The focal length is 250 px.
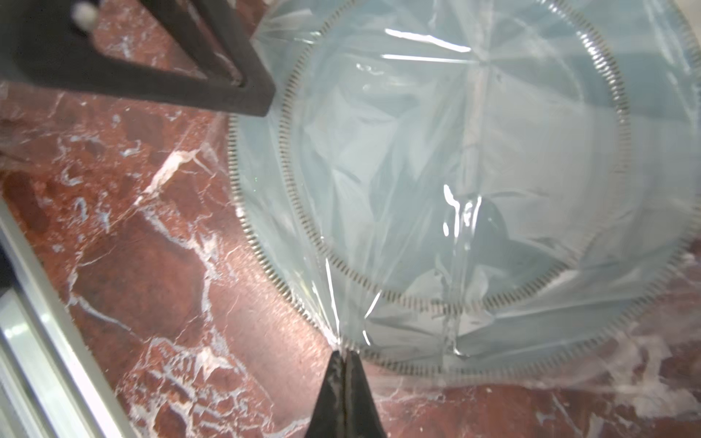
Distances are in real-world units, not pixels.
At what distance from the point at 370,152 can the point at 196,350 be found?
0.511 ft

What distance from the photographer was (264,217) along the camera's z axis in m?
0.151

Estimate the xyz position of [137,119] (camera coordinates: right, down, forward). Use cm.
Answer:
(-14.0, -6.4, 16.8)

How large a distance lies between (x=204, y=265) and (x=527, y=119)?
0.201 meters

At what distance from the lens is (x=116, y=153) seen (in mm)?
169

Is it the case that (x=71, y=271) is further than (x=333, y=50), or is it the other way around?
(x=71, y=271)

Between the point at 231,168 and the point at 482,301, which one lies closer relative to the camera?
the point at 482,301

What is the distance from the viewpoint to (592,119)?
12.4 centimetres

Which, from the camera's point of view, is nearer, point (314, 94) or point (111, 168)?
point (314, 94)

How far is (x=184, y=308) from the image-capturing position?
0.516ft

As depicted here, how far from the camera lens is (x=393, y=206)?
135 millimetres

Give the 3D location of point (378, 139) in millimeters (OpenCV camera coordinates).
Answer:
(20, -42, 136)

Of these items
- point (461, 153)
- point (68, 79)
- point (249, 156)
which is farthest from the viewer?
point (249, 156)

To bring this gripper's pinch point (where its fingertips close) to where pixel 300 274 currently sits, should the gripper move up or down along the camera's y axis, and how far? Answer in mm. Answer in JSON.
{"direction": "up", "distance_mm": 21}

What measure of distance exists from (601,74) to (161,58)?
26.0 centimetres

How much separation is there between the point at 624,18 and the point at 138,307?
1.030 feet

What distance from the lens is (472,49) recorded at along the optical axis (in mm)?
131

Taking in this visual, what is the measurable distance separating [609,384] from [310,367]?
0.156 meters

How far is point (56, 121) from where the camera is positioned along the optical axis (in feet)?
0.581

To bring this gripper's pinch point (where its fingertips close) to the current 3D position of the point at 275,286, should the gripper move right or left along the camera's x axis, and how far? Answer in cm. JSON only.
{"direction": "left", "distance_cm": 4.1}

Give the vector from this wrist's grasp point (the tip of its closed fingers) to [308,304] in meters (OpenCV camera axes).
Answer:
(-0.020, -0.004, 0.050)

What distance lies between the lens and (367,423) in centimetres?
6.2

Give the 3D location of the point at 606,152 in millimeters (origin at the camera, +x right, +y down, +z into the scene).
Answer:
(132, -32, 122)

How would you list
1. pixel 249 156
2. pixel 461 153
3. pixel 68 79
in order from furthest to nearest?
pixel 249 156, pixel 461 153, pixel 68 79

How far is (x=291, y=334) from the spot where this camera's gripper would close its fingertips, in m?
0.062

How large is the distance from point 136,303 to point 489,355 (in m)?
0.217

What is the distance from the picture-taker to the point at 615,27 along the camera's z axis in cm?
12.2
